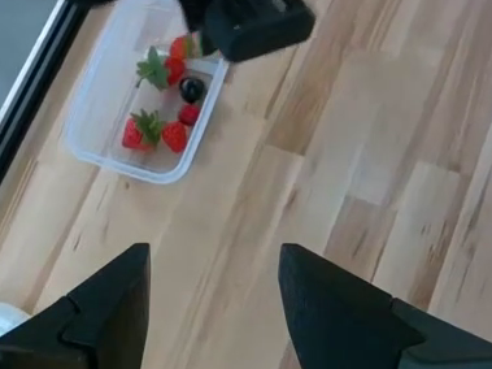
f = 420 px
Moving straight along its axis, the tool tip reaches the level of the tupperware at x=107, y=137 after 319 mm.
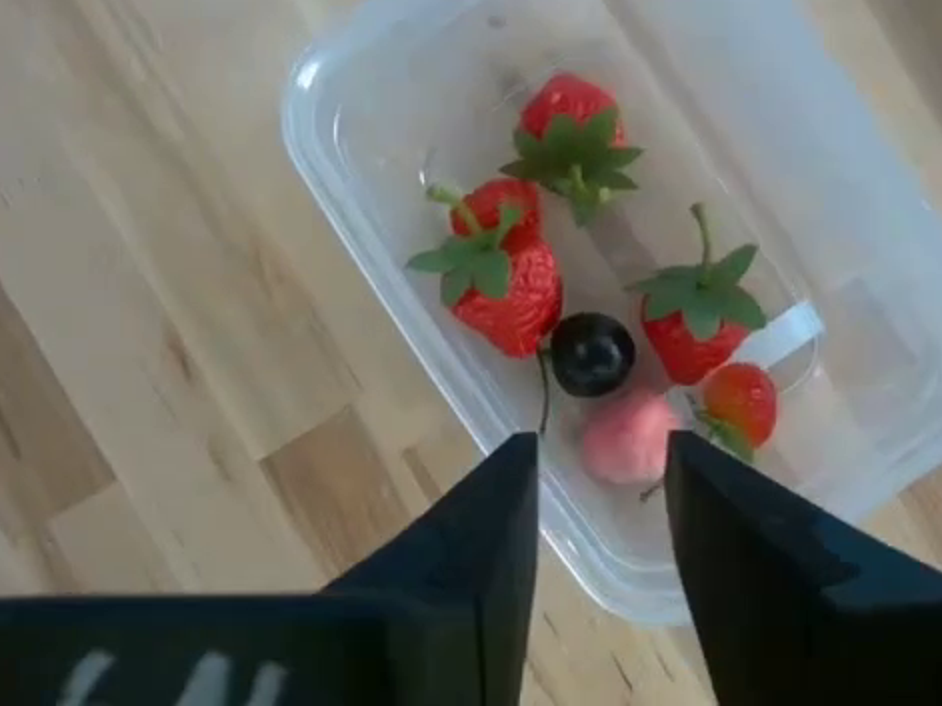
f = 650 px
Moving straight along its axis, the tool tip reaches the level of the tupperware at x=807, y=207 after 121 mm.
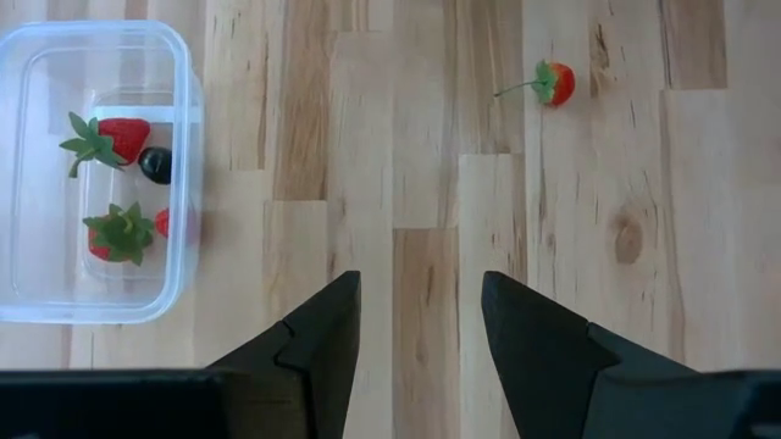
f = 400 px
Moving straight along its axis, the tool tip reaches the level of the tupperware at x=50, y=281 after 144 mm.
